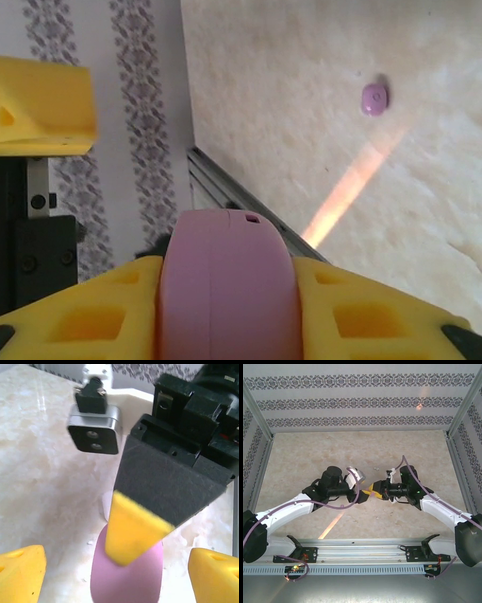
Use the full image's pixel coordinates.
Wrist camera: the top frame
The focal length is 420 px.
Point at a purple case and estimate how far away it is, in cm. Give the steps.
Pixel: (227, 272)
Edge pixels: (160, 290), (296, 290)
Size in pixels = 296 - 160 = 136 px
True size ~ 2.4 cm
Distance from the camera = focal length * true size / size in pixels = 420 * 2.4 / 136 = 7.4 cm
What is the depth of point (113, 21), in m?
0.703
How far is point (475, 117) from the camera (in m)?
0.212
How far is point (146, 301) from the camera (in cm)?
7.0
